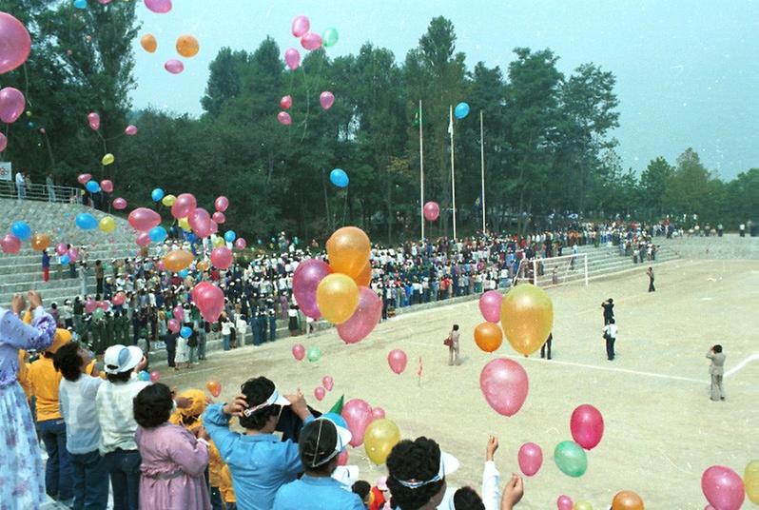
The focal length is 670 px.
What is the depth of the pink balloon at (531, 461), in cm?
570.3
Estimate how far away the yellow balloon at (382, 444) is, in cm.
493.4
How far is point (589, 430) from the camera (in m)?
5.629
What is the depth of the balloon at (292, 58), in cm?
1118.0
